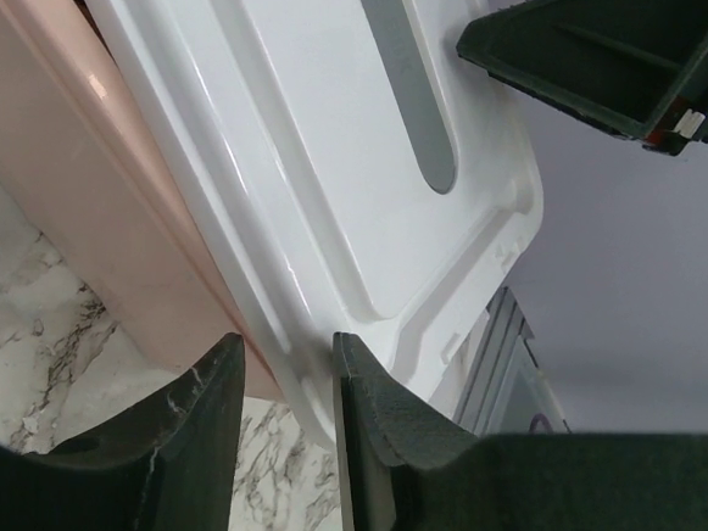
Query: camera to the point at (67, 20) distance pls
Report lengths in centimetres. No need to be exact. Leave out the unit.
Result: 12
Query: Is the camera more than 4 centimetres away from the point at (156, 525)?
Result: Yes.
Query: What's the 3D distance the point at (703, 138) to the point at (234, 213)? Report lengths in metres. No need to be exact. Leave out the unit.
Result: 0.18
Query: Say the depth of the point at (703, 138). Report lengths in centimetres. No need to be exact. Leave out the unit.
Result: 20
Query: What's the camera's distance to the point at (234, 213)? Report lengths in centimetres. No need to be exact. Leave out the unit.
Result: 14
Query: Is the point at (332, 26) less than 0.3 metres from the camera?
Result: Yes.
